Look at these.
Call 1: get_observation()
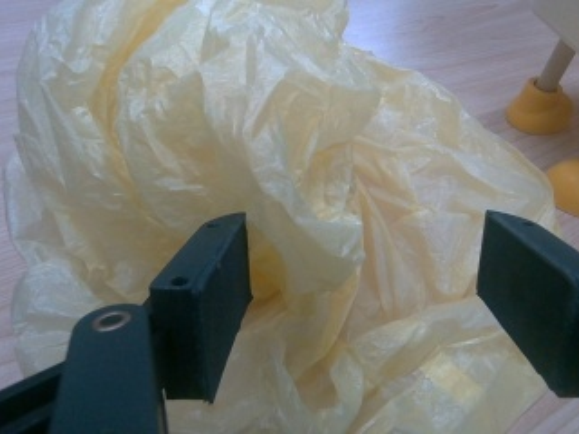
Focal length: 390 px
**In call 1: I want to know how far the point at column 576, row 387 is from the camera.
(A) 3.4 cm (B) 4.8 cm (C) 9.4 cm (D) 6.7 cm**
(D)

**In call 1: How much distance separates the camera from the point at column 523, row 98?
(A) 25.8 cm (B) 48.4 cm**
(A)

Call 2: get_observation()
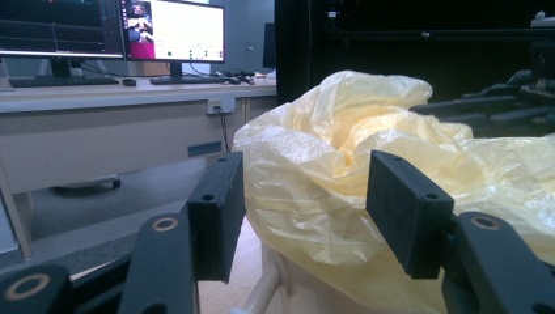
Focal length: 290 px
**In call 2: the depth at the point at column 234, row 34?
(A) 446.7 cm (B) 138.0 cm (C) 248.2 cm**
(A)

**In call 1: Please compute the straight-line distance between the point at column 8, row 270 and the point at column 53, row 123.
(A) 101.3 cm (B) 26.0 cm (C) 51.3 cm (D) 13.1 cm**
(D)

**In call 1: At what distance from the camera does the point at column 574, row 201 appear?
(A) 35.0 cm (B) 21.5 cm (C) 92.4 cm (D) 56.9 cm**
(B)

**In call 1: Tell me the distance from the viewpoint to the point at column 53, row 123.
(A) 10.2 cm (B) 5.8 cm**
(A)

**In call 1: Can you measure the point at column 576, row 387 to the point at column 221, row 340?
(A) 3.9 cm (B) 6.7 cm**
(B)

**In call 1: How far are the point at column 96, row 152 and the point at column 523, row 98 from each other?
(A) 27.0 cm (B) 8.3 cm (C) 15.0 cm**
(A)

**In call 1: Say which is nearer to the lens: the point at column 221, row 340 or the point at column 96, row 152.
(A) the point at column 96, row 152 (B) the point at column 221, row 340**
(B)

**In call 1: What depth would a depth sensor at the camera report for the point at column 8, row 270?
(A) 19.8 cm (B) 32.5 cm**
(A)

